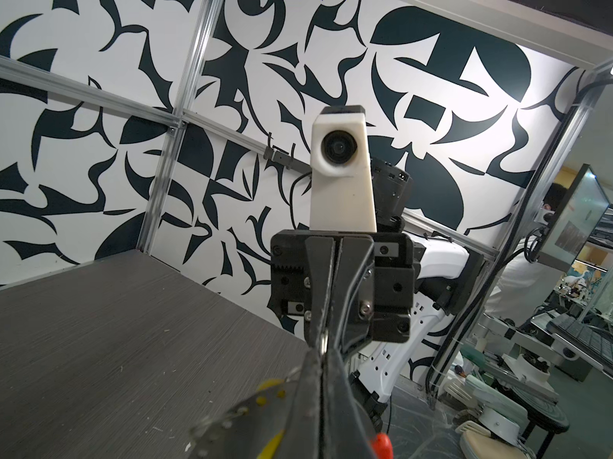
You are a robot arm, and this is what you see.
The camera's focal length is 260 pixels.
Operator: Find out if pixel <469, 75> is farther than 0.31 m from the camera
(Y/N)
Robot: Y
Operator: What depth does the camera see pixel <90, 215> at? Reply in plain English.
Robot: Around 0.719 m.
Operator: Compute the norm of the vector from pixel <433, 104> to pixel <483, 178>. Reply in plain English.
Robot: Looks like 0.234 m.
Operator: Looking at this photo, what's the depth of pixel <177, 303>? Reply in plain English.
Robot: Maybe 0.723 m.
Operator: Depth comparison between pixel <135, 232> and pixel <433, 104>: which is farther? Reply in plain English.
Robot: Pixel <135, 232> is deeper.
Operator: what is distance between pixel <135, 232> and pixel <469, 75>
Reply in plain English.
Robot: It comes to 1.098 m.
